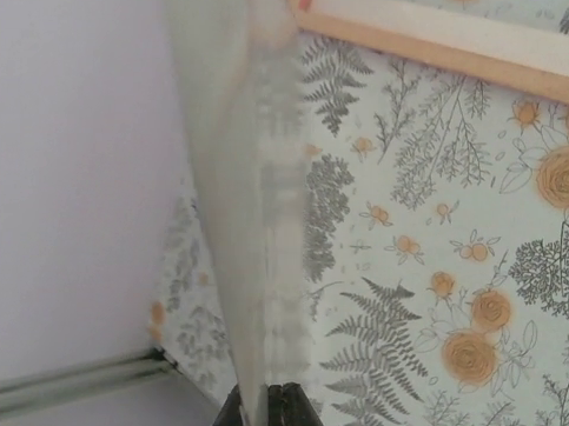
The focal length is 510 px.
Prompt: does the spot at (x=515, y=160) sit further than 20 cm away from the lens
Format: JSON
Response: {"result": true}

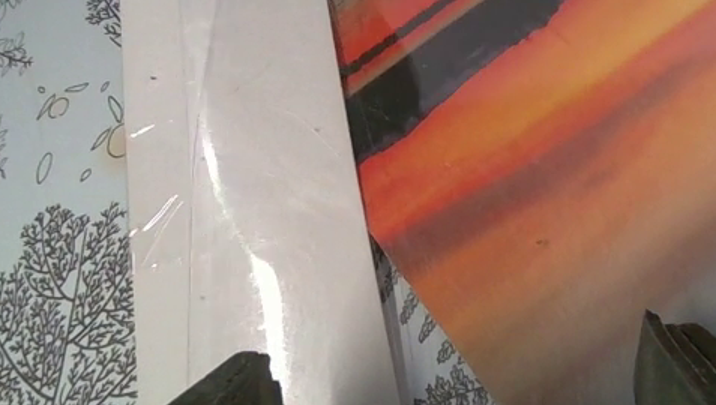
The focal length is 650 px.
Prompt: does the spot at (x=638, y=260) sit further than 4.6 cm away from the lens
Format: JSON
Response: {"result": true}

